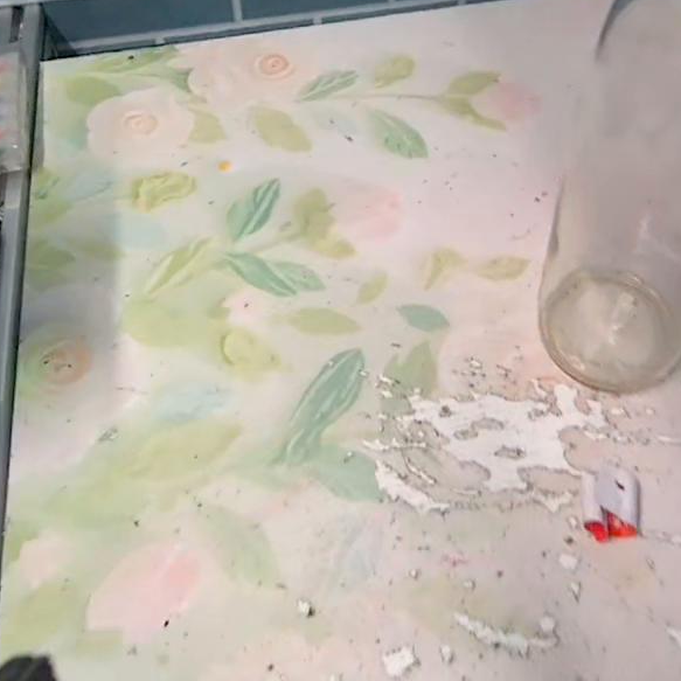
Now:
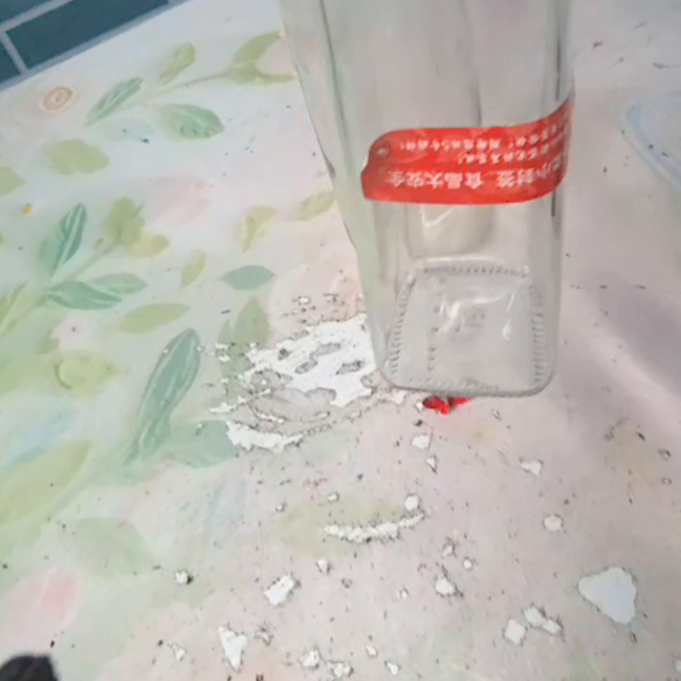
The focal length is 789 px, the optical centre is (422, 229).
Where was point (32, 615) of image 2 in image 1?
[152, 584]
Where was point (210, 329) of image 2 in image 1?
[378, 358]
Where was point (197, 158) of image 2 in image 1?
[396, 175]
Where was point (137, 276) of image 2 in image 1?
[317, 274]
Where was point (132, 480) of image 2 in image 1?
[274, 485]
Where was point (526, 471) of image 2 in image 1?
[672, 638]
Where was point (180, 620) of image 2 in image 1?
[294, 652]
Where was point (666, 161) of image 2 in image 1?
out of view
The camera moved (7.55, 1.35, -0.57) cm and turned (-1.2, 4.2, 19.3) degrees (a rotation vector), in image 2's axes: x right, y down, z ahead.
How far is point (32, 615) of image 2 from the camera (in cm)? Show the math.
In image 1: (152, 584)
Lens distortion: small, but non-square pixels can throw off triangulation
Depth by eye ~ 31.7 cm
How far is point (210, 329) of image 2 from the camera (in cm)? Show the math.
In image 1: (378, 358)
Lens distortion: small, but non-square pixels can throw off triangulation
Depth by eye ~ 39.5 cm
